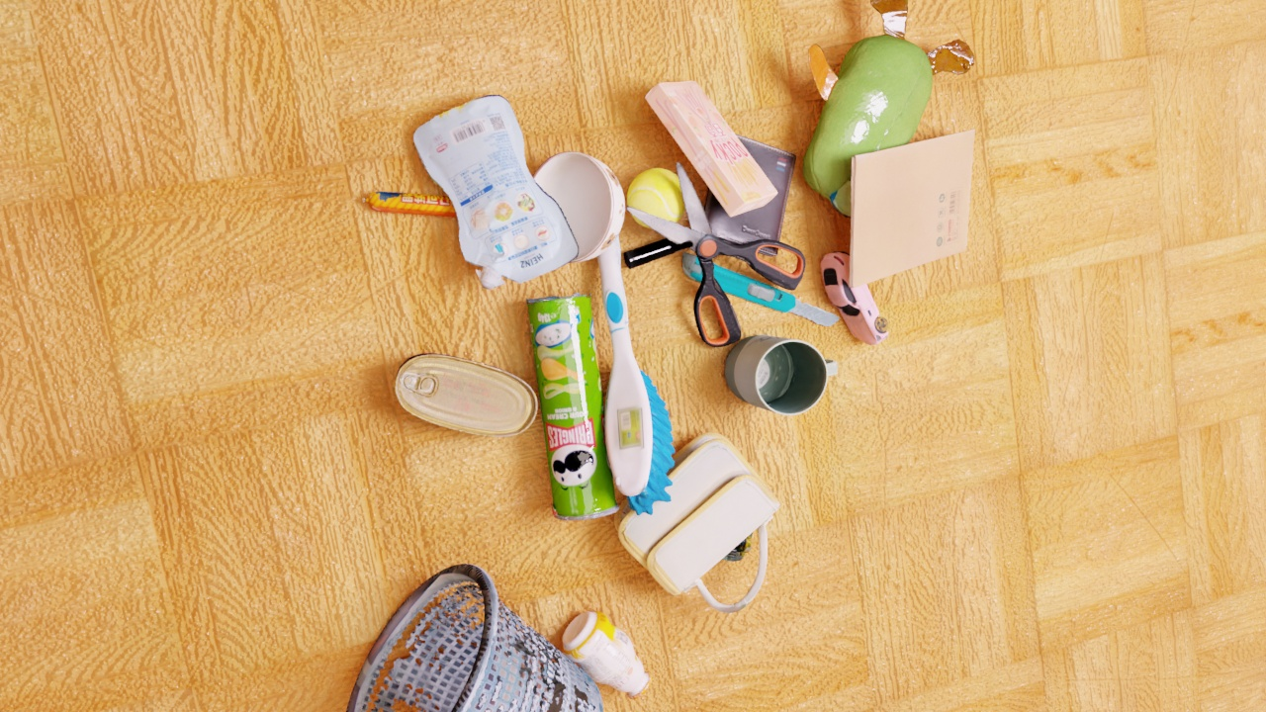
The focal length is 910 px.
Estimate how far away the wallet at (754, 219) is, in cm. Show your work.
Edges: (759, 141), (737, 242)
Physical size parallel to the image plane ≈ 11.5 cm
Size in pixels = √((759 − 737)² + (242 − 141)²) = 103 px
Depth = focal length × physical size ÷ size in pixels = 910 × 11.5 ÷ 103 = 101.6 cm
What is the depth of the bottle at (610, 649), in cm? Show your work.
Edges: (571, 620), (644, 689)
Physical size parallel to the image plane ≈ 11.2 cm
Size in pixels = √((644 − 571)² + (689 − 620)²) = 100 px
Depth = focal length × physical size ÷ size in pixels = 910 × 11.2 ÷ 100 = 101.9 cm
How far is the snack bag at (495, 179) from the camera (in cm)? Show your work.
Edges: (452, 108), (534, 277)
Physical size parallel to the image plane ≈ 19.1 cm
Size in pixels = √((534 − 452)² + (277 − 108)²) = 188 px
Depth = focal length × physical size ÷ size in pixels = 910 × 19.1 ÷ 188 = 92.5 cm
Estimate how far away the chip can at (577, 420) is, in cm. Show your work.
Edges: (558, 297), (585, 519)
Physical size parallel to the image plane ≈ 23.8 cm
Size in pixels = √((585 − 558)² + (519 − 297)²) = 224 px
Depth = focal length × physical size ÷ size in pixels = 910 × 23.8 ÷ 224 = 96.7 cm
